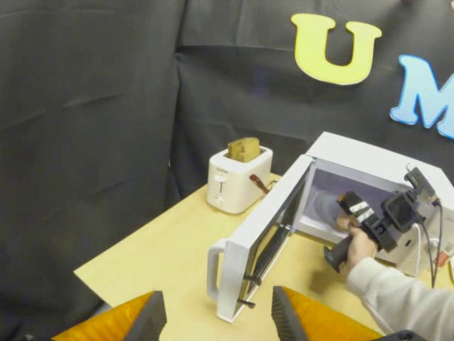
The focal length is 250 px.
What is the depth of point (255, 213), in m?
0.346
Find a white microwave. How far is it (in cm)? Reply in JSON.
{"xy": [381, 169], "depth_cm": 51.7}
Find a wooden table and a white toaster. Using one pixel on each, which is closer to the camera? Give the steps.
Wooden table: pixel (181, 274), depth ~ 52.1 cm
White toaster: pixel (238, 179), depth ~ 67.3 cm
Depths: 52.1 < 67.3
Answer: wooden table
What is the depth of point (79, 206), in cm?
79.3
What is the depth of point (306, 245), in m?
0.630
